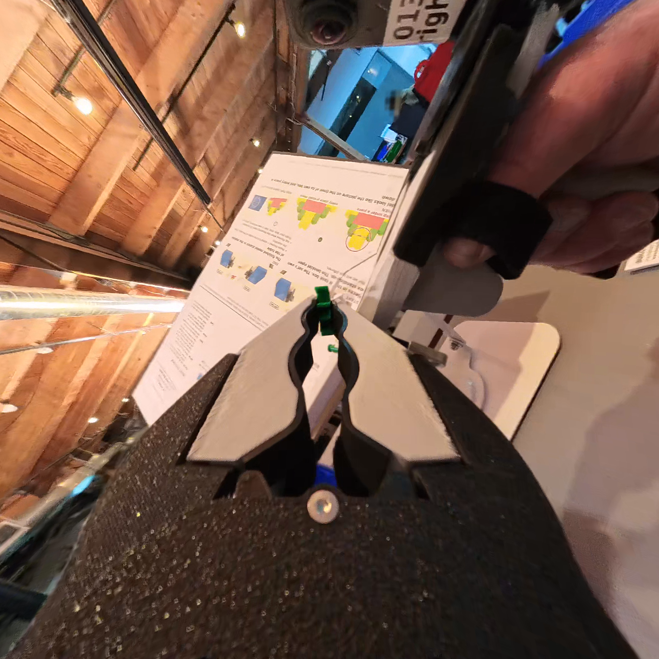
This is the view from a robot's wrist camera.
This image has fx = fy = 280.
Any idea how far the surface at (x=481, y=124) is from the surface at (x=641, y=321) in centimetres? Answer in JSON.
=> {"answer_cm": 24.1}
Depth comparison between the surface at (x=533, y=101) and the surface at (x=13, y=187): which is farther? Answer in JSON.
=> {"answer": "surface at (x=13, y=187)"}
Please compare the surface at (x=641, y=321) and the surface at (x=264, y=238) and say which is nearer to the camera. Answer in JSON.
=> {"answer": "surface at (x=641, y=321)"}
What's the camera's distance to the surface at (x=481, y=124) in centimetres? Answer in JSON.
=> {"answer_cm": 8.8}
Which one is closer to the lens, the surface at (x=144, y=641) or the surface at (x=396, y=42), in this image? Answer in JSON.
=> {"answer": "surface at (x=144, y=641)"}
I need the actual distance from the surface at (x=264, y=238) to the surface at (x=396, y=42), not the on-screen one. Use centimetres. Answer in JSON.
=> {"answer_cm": 27.7}
